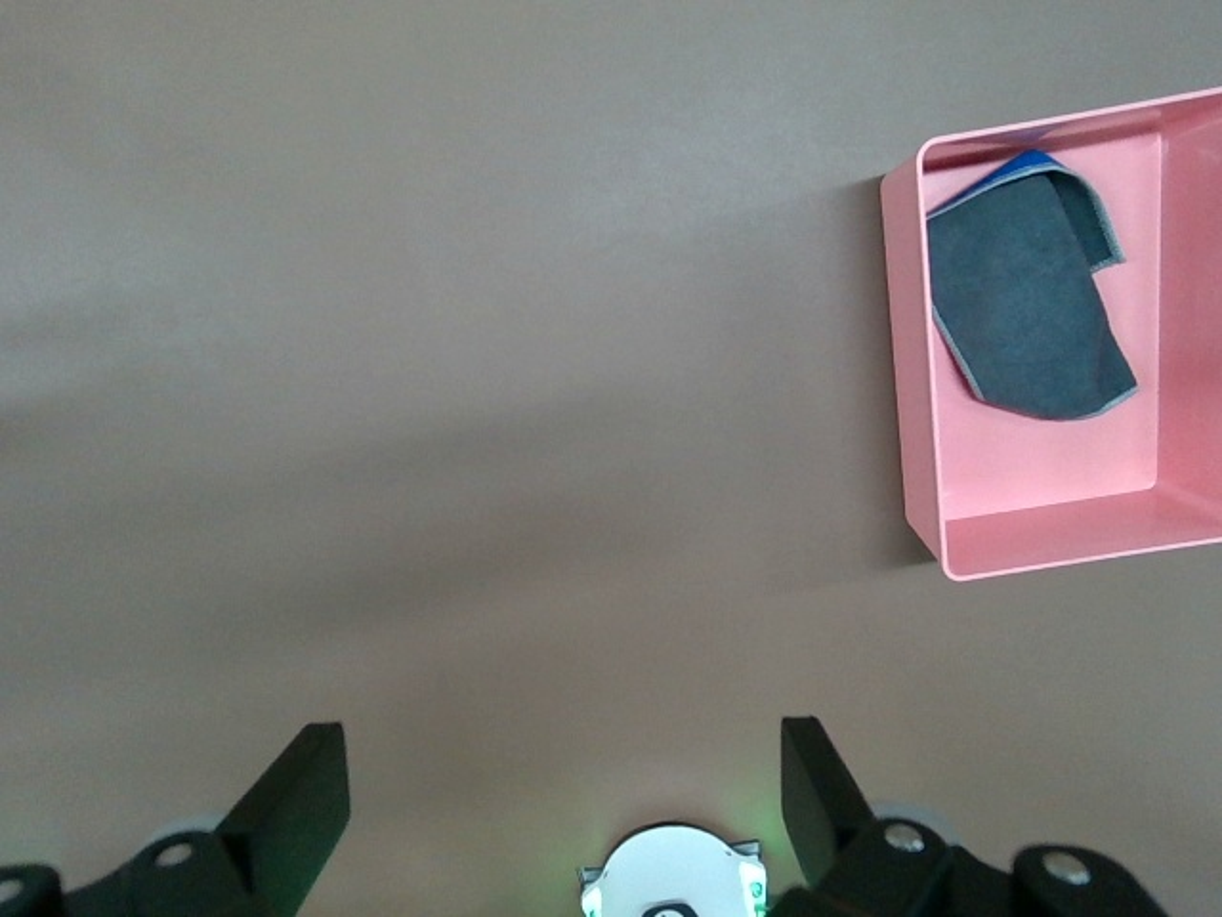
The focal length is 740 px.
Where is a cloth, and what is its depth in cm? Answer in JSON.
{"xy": [1032, 285], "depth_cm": 58.6}
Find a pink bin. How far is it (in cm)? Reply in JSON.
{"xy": [915, 383], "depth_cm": 57.0}
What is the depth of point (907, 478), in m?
0.63
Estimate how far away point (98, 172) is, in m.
0.59
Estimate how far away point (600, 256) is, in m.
0.60
